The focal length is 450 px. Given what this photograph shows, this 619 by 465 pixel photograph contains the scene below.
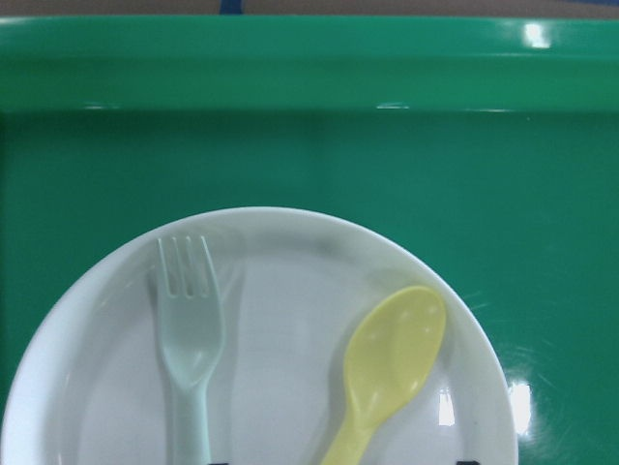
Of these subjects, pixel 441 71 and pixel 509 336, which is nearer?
pixel 441 71

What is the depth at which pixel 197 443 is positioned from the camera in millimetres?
170

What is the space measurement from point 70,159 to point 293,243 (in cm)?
9.5

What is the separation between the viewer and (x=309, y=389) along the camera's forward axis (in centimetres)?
17.8

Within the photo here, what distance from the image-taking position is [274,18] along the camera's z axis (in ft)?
0.489

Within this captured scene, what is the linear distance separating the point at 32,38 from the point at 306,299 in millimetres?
131

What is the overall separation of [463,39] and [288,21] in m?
0.059

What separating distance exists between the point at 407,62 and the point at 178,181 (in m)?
0.098

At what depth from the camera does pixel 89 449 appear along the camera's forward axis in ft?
0.565

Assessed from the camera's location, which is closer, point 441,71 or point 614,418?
point 441,71

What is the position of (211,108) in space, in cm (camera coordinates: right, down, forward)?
(-3.9, -5.0, 17.9)

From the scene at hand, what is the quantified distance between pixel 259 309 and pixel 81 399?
0.076m

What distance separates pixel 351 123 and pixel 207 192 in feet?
0.212

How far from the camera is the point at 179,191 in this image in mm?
181

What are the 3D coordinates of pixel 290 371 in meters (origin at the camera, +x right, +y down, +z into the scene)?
(-0.007, 0.054, 0.178)

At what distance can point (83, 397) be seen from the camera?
172 mm

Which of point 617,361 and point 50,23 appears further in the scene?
point 617,361

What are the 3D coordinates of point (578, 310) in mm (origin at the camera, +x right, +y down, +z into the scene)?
(111, 31, 185)

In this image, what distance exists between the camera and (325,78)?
16.3 cm

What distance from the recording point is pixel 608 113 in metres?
0.184

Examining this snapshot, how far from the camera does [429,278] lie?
0.533ft
